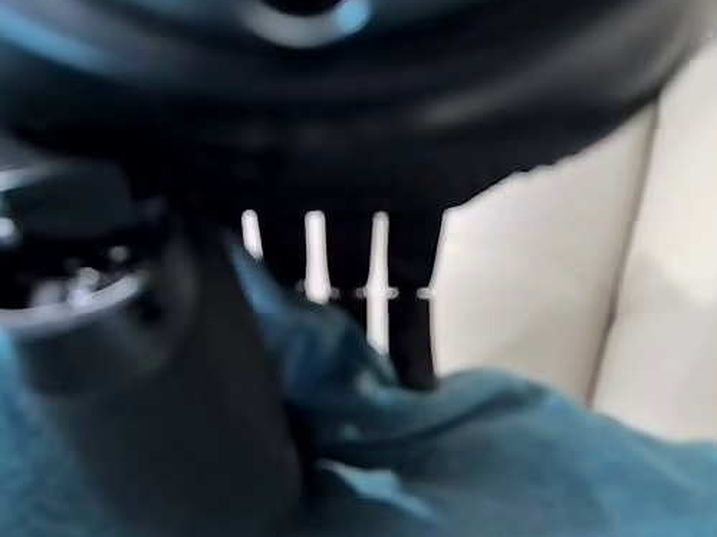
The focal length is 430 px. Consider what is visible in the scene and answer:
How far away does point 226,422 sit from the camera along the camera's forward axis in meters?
0.061

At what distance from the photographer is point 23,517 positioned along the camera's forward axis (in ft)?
0.193

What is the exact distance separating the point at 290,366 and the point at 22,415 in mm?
43

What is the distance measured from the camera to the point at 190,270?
0.057 meters

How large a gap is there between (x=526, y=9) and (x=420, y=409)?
2.59 inches

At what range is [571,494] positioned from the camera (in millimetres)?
79

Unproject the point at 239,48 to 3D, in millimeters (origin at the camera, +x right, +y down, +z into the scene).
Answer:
(-13, -23, 47)

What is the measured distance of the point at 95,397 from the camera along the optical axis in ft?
0.173

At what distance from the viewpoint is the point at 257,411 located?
0.066 m

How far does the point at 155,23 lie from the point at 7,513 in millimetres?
69

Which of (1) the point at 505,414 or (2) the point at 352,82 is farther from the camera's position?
(1) the point at 505,414

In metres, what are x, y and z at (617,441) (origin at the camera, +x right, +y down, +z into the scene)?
(0.053, 0.036, 0.088)

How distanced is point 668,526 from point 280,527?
0.233ft

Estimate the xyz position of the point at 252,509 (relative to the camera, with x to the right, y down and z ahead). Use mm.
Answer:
(-17, 39, 67)

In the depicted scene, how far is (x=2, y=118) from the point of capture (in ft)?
0.171

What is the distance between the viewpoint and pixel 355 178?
0.203 ft

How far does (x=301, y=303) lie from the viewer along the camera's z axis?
8.6 cm

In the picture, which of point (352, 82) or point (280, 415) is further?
point (280, 415)

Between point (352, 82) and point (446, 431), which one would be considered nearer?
point (352, 82)

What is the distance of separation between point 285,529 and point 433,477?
2.9cm

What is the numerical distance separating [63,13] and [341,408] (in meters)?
0.070
